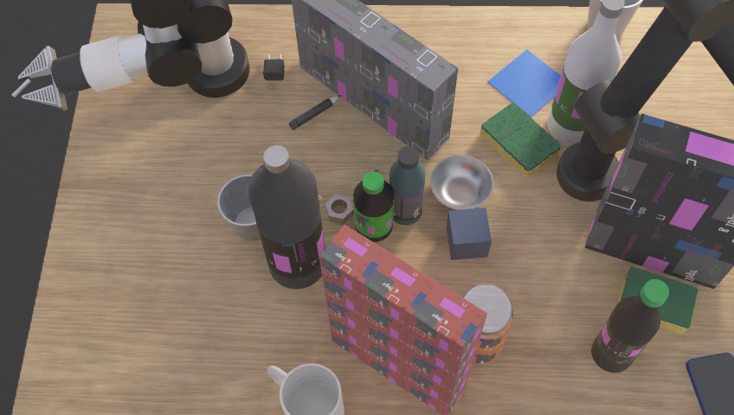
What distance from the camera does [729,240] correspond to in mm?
1193

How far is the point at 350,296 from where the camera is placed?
1075mm

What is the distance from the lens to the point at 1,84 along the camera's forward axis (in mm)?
2399

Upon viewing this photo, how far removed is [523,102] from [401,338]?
0.560 metres

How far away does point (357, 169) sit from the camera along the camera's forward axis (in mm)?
1423

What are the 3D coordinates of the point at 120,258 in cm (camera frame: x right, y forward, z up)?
(-37.4, 135.5, -7.8)

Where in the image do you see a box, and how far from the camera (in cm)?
(399, 320), 103.1 cm

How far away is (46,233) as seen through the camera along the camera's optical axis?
218.8 cm

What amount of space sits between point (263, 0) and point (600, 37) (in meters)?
1.469

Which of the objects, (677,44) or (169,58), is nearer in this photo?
(677,44)

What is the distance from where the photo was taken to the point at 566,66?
4.292 ft

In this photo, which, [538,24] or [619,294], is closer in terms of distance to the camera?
[619,294]

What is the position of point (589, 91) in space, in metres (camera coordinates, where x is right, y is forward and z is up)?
(0.311, 1.246, 0.162)

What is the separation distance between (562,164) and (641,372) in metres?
0.334

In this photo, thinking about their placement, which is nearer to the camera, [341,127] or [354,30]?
[354,30]

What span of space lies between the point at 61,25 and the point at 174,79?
1.275 m

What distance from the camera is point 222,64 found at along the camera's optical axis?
1.454 meters

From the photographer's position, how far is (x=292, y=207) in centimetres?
111.6
